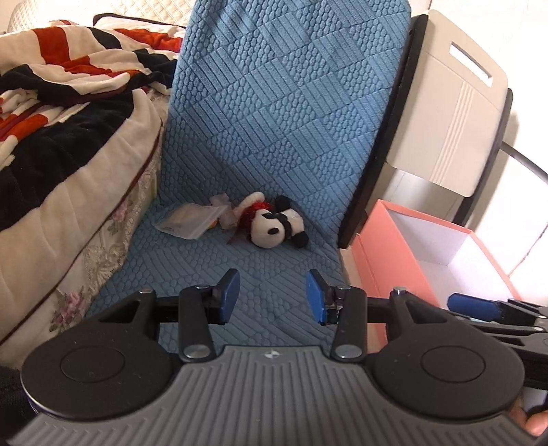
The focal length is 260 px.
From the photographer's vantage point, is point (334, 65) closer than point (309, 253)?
Yes

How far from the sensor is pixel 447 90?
365mm

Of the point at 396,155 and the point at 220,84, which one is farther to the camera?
the point at 396,155

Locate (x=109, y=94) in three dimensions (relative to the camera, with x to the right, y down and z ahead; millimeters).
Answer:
(-260, -191, 312)

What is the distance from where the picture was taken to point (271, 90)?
14.58 inches

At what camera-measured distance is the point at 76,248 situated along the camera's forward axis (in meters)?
0.201

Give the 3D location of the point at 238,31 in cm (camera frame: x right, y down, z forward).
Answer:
(-5.3, -28.4, 32.0)

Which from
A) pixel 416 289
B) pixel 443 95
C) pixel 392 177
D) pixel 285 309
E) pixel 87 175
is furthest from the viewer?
pixel 392 177

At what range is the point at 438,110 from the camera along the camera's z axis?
38.6cm

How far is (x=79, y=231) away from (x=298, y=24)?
40.7 cm

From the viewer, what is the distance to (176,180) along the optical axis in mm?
432

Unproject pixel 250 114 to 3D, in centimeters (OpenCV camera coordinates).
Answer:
(-3.6, -16.2, 38.9)

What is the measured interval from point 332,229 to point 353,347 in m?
0.436

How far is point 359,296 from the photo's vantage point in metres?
0.096

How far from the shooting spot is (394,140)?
41.2 cm

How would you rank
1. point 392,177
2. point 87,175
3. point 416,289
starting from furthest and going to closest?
1. point 392,177
2. point 416,289
3. point 87,175

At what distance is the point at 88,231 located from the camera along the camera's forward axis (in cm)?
22.2

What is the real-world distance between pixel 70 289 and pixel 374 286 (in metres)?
0.426

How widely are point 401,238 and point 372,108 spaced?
214 mm

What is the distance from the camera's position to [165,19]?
2.704ft

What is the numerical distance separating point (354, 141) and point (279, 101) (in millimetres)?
143

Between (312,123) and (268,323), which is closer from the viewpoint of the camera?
(268,323)

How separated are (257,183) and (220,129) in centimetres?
11.6
